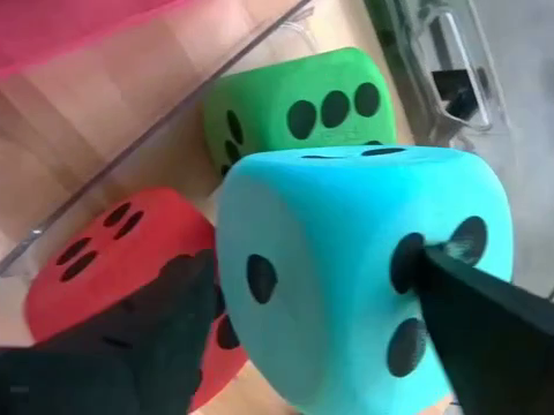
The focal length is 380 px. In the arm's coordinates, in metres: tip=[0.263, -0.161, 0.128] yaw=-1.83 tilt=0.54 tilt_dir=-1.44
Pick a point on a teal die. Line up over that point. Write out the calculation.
Teal die: at (345, 265)
Going straight down, the gripper lands at: (322, 267)
Error right in the image: about -0.003 m
Error up in the image: about 0.004 m
Image right, in the arm's axes = (cos(yaw), sin(yaw)) = (cos(-1.83), sin(-1.83)) = (-0.256, -0.967)
Image up, in the arm's axes = (-sin(yaw), cos(yaw)) = (0.967, -0.256)
Move = error right * image right + error up * image up = -0.003 * (-0.256, -0.967) + 0.004 * (0.967, -0.256) = (0.005, 0.002) m
Goal = tip + move = (0.263, -0.161) + (0.005, 0.002) = (0.268, -0.159) m
Length of the move = sqrt(0.005^2 + 0.002^2) = 0.005 m
Lined up before moving (within 0.02 m)? 0.005 < 0.02, so yes
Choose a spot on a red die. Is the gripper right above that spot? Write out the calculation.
Red die: at (104, 265)
Going straight down, the gripper lands at: (322, 267)
Error right in the image: about -0.054 m
Error up in the image: about -0.012 m
Image right, in the arm's axes = (cos(yaw), sin(yaw)) = (cos(-1.83), sin(-1.83)) = (-0.256, -0.967)
Image up, in the arm's axes = (-sin(yaw), cos(yaw)) = (0.967, -0.256)
Move = error right * image right + error up * image up = -0.054 * (-0.256, -0.967) + (-0.012) * (0.967, -0.256) = (0.002, 0.055) m
Goal = tip + move = (0.263, -0.161) + (0.002, 0.055) = (0.265, -0.106) m
Length of the move = sqrt(0.002^2 + 0.055^2) = 0.055 m
Lined up (within 0.02 m)? 0.055 >= 0.02, so no
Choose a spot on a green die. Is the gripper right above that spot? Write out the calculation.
Green die: at (299, 110)
Going straight down, the gripper lands at: (322, 267)
Error right in the image: about 0.027 m (measured parallel to the ground, though from here the point appears left of the landing spot)
Error up in the image: about 0.050 m
Image right, in the arm's axes = (cos(yaw), sin(yaw)) = (cos(-1.83), sin(-1.83)) = (-0.256, -0.967)
Image up, in the arm's axes = (-sin(yaw), cos(yaw)) = (0.967, -0.256)
Move = error right * image right + error up * image up = 0.027 * (-0.256, -0.967) + 0.050 * (0.967, -0.256) = (0.041, -0.039) m
Goal = tip + move = (0.263, -0.161) + (0.041, -0.039) = (0.304, -0.200) m
Length of the move = sqrt(0.041^2 + (-0.039)^2) = 0.057 m
Lined up (within 0.02 m)? 0.057 >= 0.02, so no
